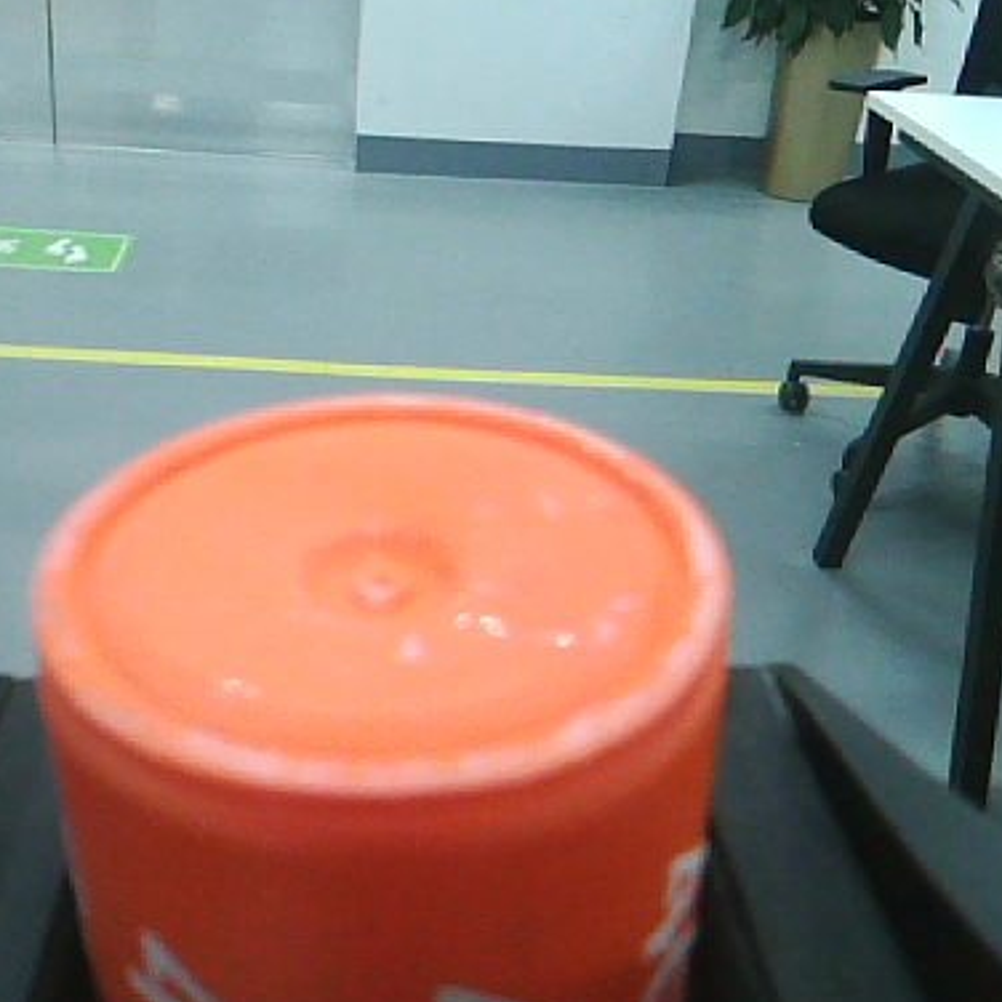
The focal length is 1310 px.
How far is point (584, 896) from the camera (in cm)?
6.9
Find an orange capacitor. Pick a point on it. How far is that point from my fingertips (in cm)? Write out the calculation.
Where the fingertips would meet: at (376, 724), depth ≈ 12.0 cm
Orange capacitor: at (379, 632), depth ≈ 7.6 cm
Ahead = object depth − fingertip depth = 7.6 − 12.0 = -4.4 cm
Right of the fingertips ≈ 0.0 cm
Down from the fingertips ≈ -1.6 cm
Total distance = √(ahead² + right² + down²) = √((-4.4)² + 0.0² + (-1.6)²) = 4.7 cm
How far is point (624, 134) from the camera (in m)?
3.91
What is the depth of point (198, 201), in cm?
359.3
